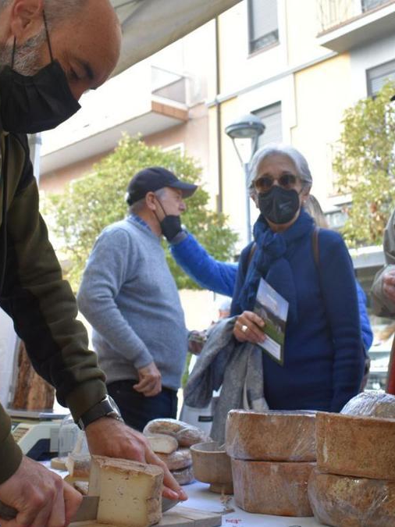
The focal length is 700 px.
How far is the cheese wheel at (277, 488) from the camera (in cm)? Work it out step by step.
Edge pixels: (233, 487), (307, 490)
Actual span ≈ 15.0 cm
Span in the image = √((307 - 233)² + (490 - 487)²) = 74 px
Depth = focal length · actual span / span in the image = 700 · 15.0 / 74 = 141.9 cm
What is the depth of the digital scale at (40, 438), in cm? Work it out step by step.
Edge pixels: (12, 432), (79, 432)
Actual span ≈ 23.0 cm
Span in the image = 79 - 12 = 67 px
Depth = focal length · actual span / span in the image = 700 · 23.0 / 67 = 240.3 cm
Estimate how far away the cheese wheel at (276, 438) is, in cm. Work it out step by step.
Edge pixels: (225, 435), (316, 436)
Actual span ≈ 18.6 cm
Span in the image = √((316 - 225)² + (436 - 435)²) = 91 px
Depth = focal length · actual span / span in the image = 700 · 18.6 / 91 = 143.1 cm
